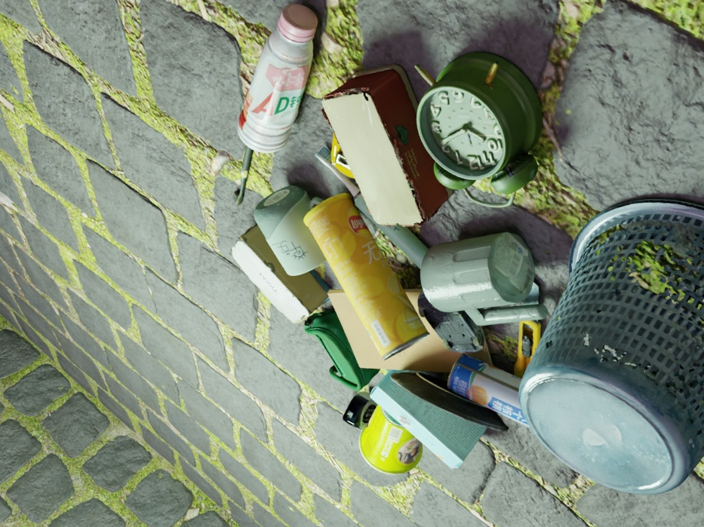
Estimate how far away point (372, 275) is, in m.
0.855
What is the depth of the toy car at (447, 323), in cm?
87.9
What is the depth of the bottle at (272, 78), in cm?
81.4
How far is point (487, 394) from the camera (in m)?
0.872
